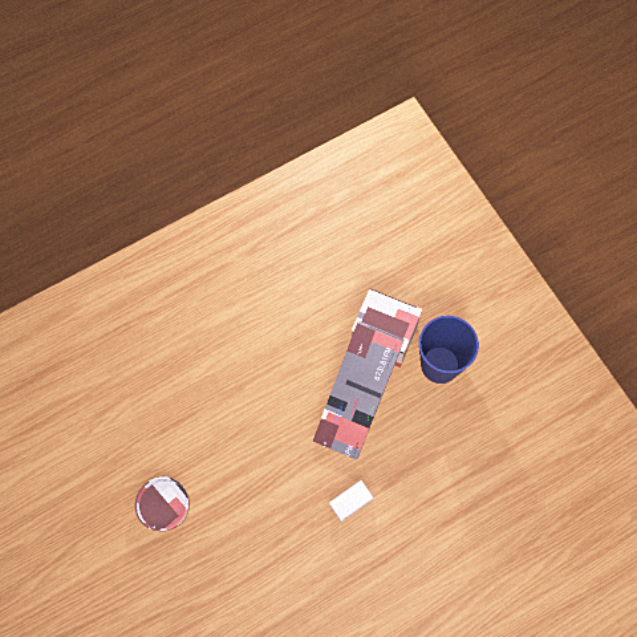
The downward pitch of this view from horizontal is 72 degrees.
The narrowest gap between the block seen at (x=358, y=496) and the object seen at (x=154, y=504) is 19 cm.
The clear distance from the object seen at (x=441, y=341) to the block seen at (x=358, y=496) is 17 cm.
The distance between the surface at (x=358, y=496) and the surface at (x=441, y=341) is 25 cm.
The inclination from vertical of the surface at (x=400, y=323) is 90 degrees.
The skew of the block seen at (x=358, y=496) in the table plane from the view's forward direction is 61 degrees.
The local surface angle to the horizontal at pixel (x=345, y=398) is 30 degrees.
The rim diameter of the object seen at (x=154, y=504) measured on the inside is 7 cm.
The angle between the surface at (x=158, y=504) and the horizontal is 0 degrees.
